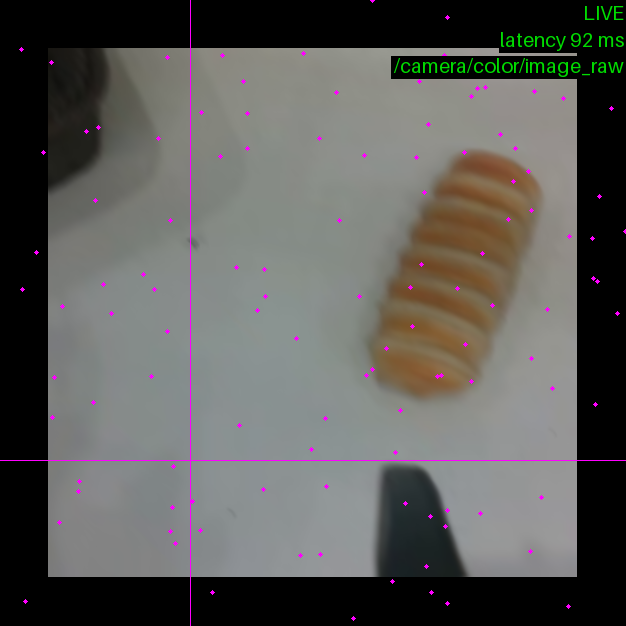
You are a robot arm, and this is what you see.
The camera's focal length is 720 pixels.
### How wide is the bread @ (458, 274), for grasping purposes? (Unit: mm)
Around 62 millimetres, I'd say.

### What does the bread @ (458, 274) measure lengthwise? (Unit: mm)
I make the bread @ (458, 274) about 141 millimetres.

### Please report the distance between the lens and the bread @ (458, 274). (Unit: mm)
The bread @ (458, 274) sits about 378 millimetres away.

